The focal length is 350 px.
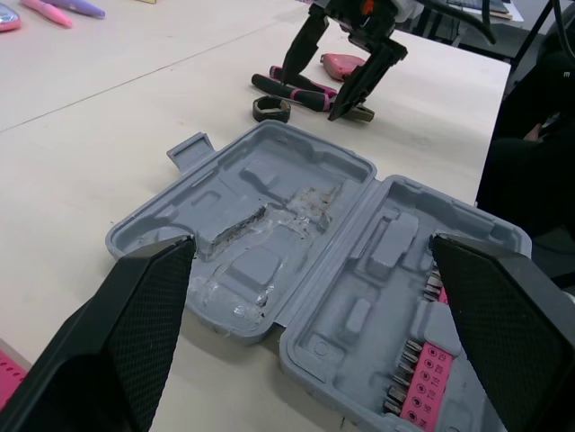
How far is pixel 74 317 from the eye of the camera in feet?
0.206

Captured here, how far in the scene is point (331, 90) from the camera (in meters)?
0.438

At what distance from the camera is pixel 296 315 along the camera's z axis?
20.5 centimetres

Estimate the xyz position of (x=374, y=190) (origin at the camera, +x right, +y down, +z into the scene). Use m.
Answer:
(0.077, -0.021, 0.296)

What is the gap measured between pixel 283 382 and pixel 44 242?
187 millimetres

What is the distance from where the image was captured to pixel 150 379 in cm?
7.3

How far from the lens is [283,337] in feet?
0.633

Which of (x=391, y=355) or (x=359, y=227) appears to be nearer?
(x=391, y=355)

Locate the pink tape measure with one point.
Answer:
[347, 66]

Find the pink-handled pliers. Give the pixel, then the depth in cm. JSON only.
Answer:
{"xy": [300, 90], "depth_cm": 42.8}

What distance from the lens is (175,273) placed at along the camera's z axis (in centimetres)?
8.8

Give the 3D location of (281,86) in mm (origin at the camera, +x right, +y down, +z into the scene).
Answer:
(0, -156, 433)

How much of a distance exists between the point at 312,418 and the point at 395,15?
0.321 metres

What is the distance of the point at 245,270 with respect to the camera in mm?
236

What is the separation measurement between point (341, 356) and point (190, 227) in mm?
135

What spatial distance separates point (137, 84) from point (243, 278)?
0.307 m

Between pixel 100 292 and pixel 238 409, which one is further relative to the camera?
pixel 238 409

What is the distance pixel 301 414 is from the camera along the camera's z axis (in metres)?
0.186

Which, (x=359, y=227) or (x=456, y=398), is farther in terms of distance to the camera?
(x=359, y=227)
